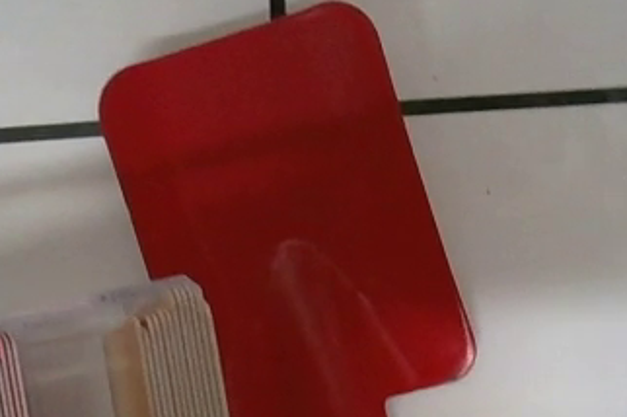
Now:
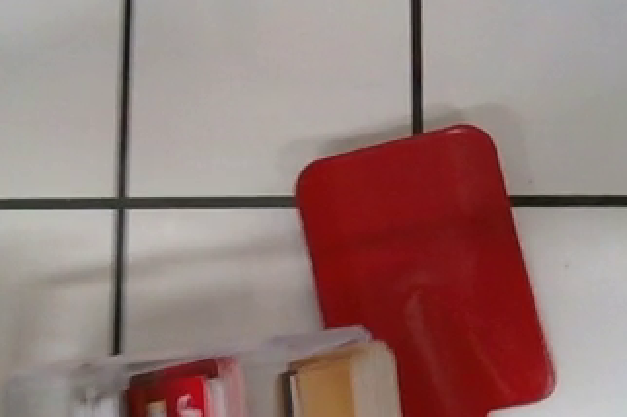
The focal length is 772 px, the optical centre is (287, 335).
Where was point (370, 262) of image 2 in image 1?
[213, 204]
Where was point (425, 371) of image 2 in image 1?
[297, 349]
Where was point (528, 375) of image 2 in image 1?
[439, 345]
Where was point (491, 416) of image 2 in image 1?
[391, 403]
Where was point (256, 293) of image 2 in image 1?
[71, 255]
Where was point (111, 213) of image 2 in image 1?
out of view
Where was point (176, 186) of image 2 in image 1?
out of view
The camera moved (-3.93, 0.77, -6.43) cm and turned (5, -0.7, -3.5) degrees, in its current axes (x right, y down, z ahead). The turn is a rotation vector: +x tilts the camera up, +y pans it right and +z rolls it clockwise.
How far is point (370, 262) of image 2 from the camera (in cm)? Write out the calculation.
Match in image 1: (213, 204)
Lens distortion: small
With the camera's turn undone = (213, 204) rotated by (-5, 0.7, 3.5) degrees = (229, 269)
Shift in x = 229 − 370 = -141 px
Pixels from centre = 229 − 287 = -58 px
Depth = (focal length × move right − pixels from centre × move ahead) / shift = (772 × (-3.93) − (-58) × (-6.43)) / (-141) = (-3033.96 − 372.94) / (-141) = -3406.9 / (-141) = 24.2 cm
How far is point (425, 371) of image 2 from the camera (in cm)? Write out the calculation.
Match in image 1: (297, 349)
Lens distortion: small
With the camera's turn undone = (297, 349) rotated by (-5, 0.7, 3.5) degrees = (304, 418)
Shift in x = 304 − 425 = -121 px
Pixels from centre = 304 − 287 = 17 px
Depth = (focal length × move right − pixels from centre × move ahead) / shift = (772 × (-3.93) − 17 × (-6.43)) / (-121) = (-3033.96 − (-109.31)) / (-121) = -2924.65 / (-121) = 24.2 cm
